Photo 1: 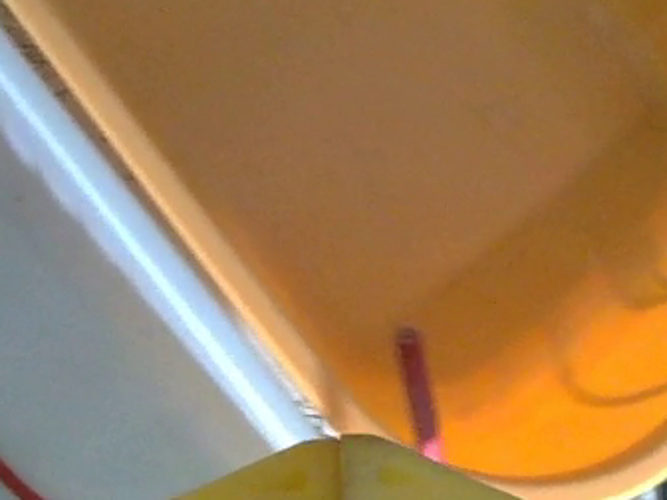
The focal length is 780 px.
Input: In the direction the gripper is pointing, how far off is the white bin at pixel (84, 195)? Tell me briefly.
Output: That'd be 5.1 cm.
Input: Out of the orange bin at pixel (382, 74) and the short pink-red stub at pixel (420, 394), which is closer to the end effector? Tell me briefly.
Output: The short pink-red stub sits closer.
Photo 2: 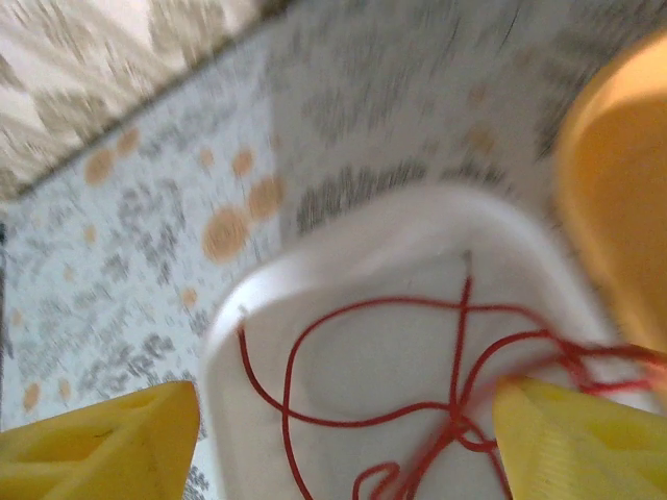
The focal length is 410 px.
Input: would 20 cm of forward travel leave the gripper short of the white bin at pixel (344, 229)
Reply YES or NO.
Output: NO
